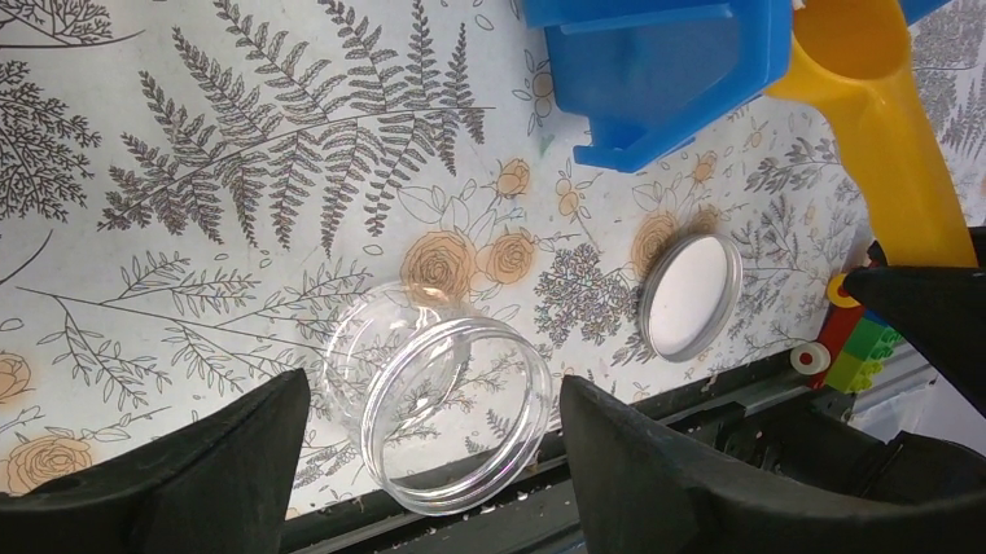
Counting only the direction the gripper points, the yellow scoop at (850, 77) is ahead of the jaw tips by 11.1 cm.
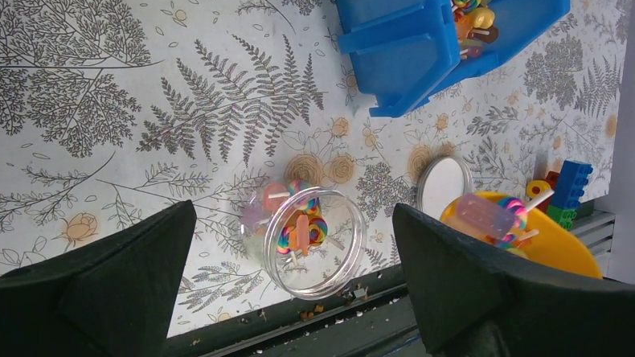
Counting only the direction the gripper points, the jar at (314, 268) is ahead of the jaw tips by 5.5 cm.
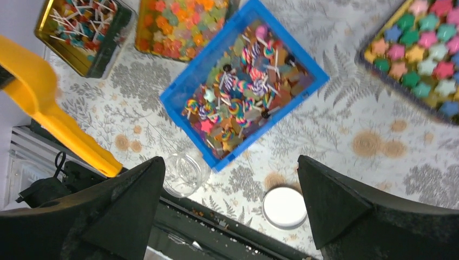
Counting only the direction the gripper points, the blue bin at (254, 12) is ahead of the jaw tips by 25.1 cm.
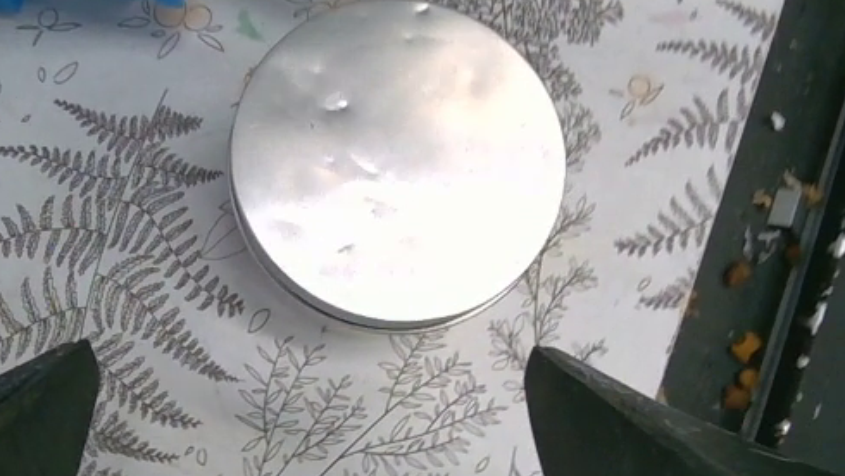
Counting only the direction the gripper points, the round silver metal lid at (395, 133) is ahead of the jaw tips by 5.9 cm.
